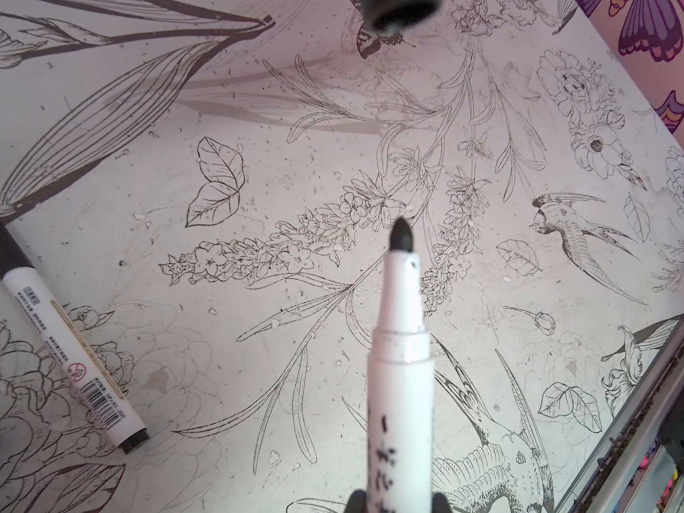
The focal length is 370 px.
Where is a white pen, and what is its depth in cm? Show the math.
Position in the image: (400, 381)
Opposite edges: (368, 428), (432, 429)
Size in pixels = √((432 − 368)² + (429 − 428)²) = 64 px
Actual size ≈ 1.2 cm
Distance = focal length × actual size / size in pixels = 370 × 1.2 / 64 = 6.9 cm
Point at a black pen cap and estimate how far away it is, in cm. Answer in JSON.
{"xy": [5, 254], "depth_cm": 18.6}
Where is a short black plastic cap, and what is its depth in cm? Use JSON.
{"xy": [137, 440], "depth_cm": 18.4}
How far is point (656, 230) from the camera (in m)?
0.433
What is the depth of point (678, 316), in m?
0.400
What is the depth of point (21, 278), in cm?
18.4
